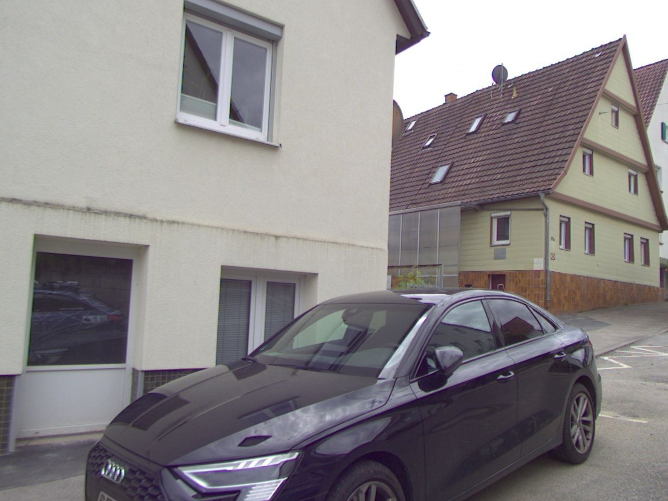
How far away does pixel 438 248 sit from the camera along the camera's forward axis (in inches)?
770

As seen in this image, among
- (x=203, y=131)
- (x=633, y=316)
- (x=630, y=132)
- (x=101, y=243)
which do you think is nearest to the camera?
(x=101, y=243)

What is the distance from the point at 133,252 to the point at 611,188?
20.2m

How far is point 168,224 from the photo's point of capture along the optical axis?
16.8 ft

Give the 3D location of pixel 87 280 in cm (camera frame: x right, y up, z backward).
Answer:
(-242, -28, -496)

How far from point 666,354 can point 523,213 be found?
30.9ft

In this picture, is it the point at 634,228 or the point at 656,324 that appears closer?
the point at 656,324

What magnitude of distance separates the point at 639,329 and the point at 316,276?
10863 millimetres

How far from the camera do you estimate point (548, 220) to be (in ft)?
58.4

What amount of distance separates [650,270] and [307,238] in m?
21.5

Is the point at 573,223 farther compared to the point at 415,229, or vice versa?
the point at 415,229

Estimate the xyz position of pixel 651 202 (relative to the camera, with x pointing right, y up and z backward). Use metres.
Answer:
(13.70, 1.99, -22.79)

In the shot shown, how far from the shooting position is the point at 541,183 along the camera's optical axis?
18.0 meters

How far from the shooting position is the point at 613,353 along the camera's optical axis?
9.82m

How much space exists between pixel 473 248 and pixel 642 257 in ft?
25.9

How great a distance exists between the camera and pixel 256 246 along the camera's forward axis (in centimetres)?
567

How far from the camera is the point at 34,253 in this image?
4.67 meters

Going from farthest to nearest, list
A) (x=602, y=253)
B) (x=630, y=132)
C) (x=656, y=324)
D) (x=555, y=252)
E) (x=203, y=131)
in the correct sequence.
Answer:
1. (x=630, y=132)
2. (x=602, y=253)
3. (x=555, y=252)
4. (x=656, y=324)
5. (x=203, y=131)

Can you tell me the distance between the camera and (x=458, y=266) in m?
18.9

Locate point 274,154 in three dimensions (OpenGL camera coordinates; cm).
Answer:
(-69, 107, -595)

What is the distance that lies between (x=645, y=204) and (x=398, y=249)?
10.8 metres

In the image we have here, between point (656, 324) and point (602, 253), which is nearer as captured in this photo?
point (656, 324)

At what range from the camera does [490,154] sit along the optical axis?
21.5m
